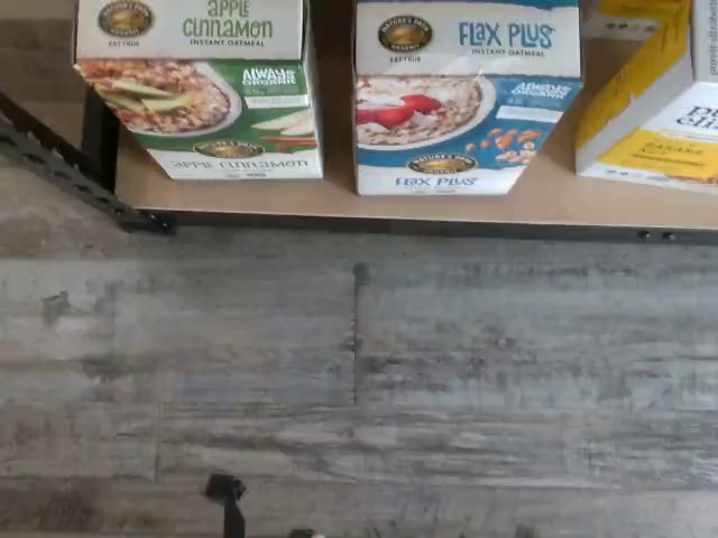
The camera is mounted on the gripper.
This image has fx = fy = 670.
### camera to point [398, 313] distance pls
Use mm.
632

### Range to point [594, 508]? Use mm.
611

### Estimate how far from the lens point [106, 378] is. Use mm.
627

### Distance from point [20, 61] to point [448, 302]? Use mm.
473

